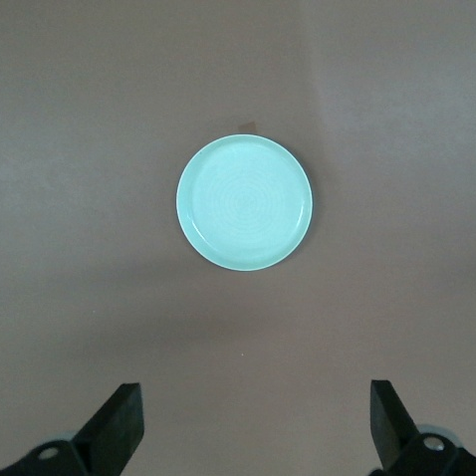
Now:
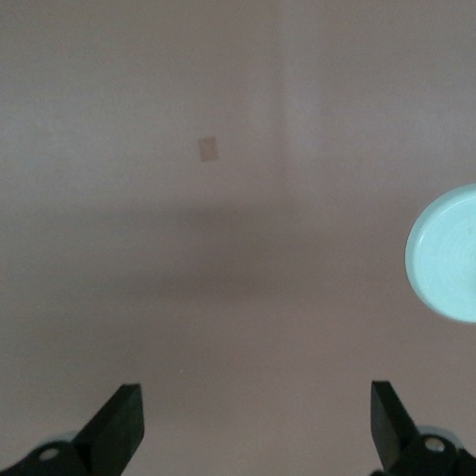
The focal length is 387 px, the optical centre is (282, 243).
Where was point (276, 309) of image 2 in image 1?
[328, 278]
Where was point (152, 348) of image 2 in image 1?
[211, 335]
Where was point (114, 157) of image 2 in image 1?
[158, 153]
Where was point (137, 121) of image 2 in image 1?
[179, 117]
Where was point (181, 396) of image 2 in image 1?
[244, 380]
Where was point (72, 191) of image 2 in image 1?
[119, 191]
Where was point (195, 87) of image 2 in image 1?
[231, 78]
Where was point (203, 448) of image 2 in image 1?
[270, 430]
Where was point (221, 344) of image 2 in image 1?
[278, 320]
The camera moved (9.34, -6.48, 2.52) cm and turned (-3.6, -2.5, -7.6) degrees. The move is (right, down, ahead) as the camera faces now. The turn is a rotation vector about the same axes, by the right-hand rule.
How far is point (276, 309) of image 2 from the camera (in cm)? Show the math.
In image 1: (328, 278)
Lens distortion: small
With the camera's turn undone = (328, 278) rotated by (3.6, 2.5, 7.6) degrees = (342, 261)
Disparity in x = 342 - 276 = 66 px
Pixels from centre = 342 - 282 = 60 px
Depth = (focal length × move right - pixels from centre × move ahead) / disparity = (387 × 9.34 - 60 × 2.52) / 66 = (3614.58 - 151.2) / 66 = 3463.38 / 66 = 52.5 cm
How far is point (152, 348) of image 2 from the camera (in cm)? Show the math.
In image 1: (211, 335)
Lens distortion: small
With the camera's turn undone = (211, 335) rotated by (3.6, 2.5, 7.6) degrees = (219, 300)
Disparity in x = 219 - 152 = 67 px
Pixels from centre = 219 - 282 = -63 px
Depth = (focal length × move right - pixels from centre × move ahead) / disparity = (387 × 9.34 - (-63) × 2.52) / 67 = (3614.58 - (-158.76)) / 67 = 3773.34 / 67 = 56.3 cm
